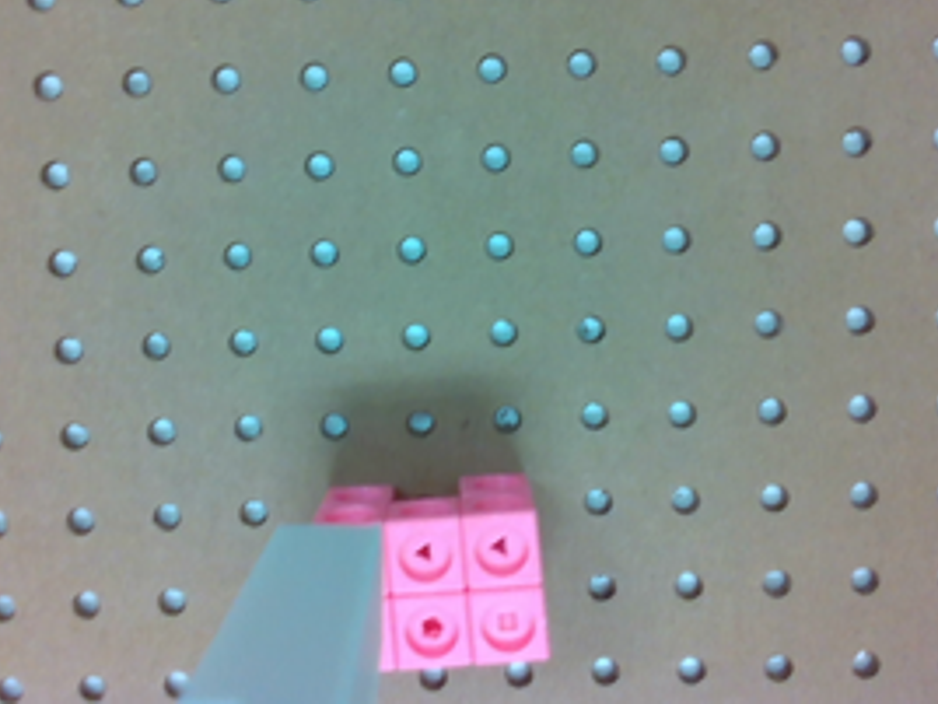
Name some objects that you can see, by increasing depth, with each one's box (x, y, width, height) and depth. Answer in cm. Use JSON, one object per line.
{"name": "pink plastic block", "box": [385, 497, 81, 98], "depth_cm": 27.4}
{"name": "pink plastic block", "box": [458, 473, 84, 119], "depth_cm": 27.4}
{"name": "pink plastic block", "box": [469, 588, 81, 77], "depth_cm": 27.5}
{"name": "pink plastic block", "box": [388, 592, 84, 80], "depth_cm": 28.0}
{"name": "pink plastic block", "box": [315, 487, 81, 38], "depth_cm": 29.6}

